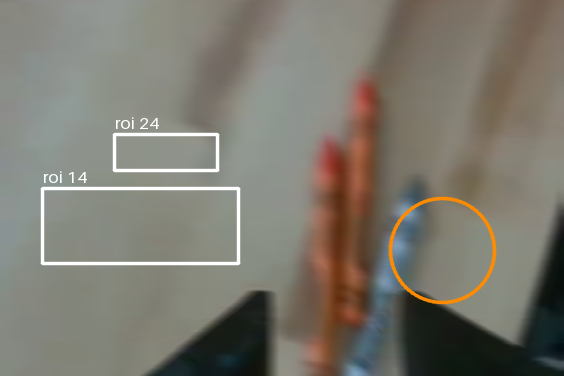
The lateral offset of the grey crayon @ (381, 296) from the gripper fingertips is 0.020 meters to the right.
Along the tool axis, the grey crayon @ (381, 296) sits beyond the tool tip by 0.060 meters.
